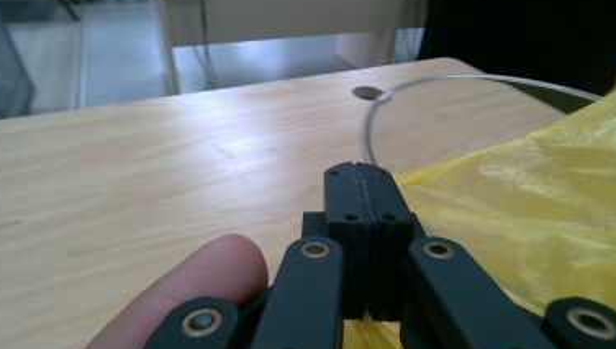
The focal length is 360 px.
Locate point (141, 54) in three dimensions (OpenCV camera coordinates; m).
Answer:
(-1.066, -0.769, 2.301)

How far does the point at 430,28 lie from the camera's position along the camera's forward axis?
149.6cm

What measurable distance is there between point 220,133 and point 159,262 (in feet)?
0.613

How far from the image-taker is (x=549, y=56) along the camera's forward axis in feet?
3.834

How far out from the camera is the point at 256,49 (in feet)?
8.284

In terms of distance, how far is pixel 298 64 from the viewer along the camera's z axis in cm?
236.6

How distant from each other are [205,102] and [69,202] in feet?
0.703

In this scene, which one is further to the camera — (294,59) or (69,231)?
(294,59)

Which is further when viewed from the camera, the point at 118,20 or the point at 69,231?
the point at 118,20

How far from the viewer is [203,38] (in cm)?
153.4

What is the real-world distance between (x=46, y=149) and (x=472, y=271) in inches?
17.37

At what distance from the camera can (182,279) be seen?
71mm

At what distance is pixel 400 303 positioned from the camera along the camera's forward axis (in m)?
0.082

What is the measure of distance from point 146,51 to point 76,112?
7.186ft

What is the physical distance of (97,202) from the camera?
0.323 meters

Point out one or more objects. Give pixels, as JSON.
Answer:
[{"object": "yellow bag", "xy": [549, 197]}]

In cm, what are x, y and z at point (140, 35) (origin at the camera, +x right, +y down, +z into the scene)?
(-120.9, -100.5, 258.0)

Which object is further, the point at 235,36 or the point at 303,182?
the point at 235,36
